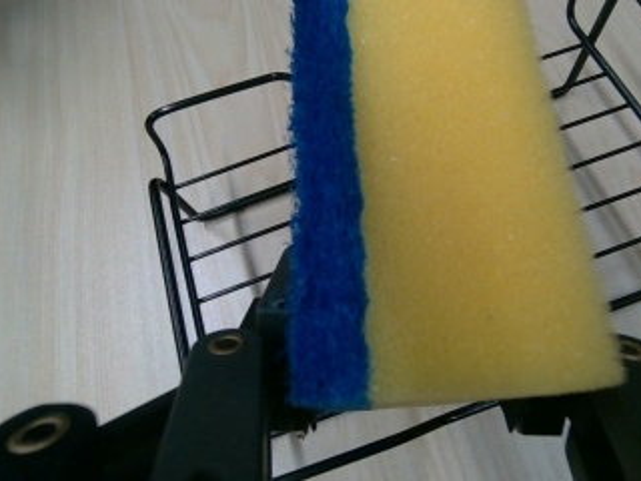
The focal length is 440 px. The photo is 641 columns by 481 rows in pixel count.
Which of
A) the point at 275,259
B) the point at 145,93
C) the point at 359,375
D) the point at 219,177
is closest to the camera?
the point at 359,375

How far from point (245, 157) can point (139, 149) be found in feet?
0.207

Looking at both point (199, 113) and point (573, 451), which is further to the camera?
point (199, 113)

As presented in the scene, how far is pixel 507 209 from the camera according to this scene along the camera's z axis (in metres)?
0.060

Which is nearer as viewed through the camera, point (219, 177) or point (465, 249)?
point (465, 249)

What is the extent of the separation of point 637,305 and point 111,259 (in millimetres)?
245

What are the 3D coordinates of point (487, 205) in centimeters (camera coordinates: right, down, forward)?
(2.4, -0.5, 6.0)

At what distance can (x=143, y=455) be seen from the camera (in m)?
0.070

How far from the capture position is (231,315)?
8.01 inches

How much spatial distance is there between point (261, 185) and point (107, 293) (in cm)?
9.1

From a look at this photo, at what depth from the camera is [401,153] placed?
62mm

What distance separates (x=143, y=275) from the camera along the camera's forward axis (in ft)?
0.721

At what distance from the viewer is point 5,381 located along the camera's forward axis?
0.214m

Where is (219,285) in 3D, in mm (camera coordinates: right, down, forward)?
(-47, 21, 210)

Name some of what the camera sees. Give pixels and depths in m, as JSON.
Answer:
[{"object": "sponge", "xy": [443, 201], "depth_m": 0.060}]

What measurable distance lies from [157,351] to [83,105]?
6.38 inches

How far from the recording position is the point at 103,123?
0.262m

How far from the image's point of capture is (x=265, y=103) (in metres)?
0.245
